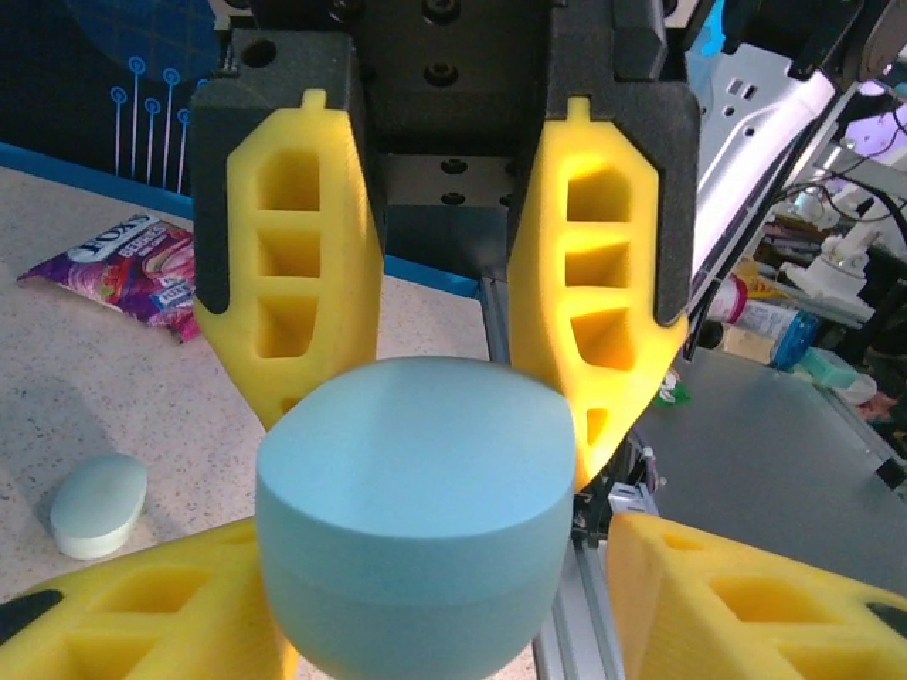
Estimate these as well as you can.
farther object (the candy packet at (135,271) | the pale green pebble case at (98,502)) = candy packet
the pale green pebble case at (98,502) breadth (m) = 0.05
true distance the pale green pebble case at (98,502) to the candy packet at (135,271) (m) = 0.22
